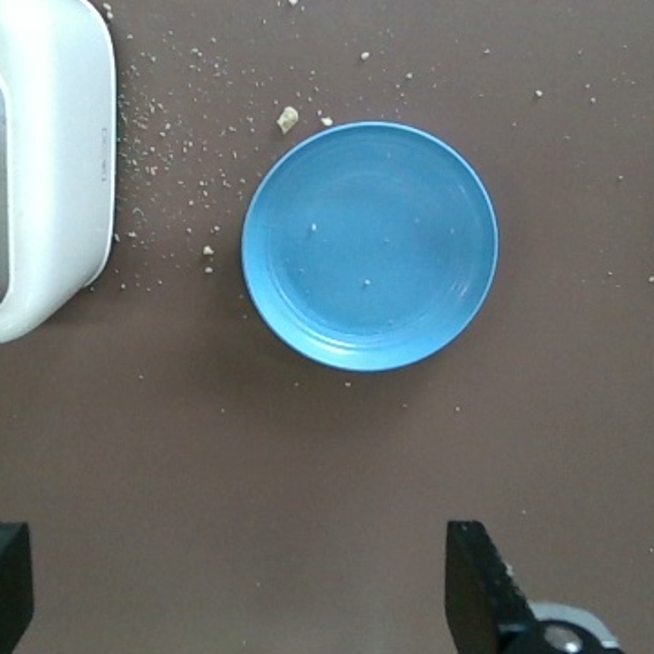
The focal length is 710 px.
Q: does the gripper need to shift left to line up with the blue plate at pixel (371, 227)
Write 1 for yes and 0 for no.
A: 0
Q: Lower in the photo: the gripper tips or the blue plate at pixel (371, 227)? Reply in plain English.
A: In the photo, the gripper tips appear lower than the blue plate at pixel (371, 227).
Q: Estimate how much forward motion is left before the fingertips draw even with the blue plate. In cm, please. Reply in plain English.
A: 40.3 cm or so.
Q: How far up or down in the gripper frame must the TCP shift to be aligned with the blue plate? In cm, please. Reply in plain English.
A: The blue plate is 6.2 cm up.
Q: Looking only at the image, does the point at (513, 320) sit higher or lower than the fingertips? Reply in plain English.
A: The point at (513, 320) is higher in the image.
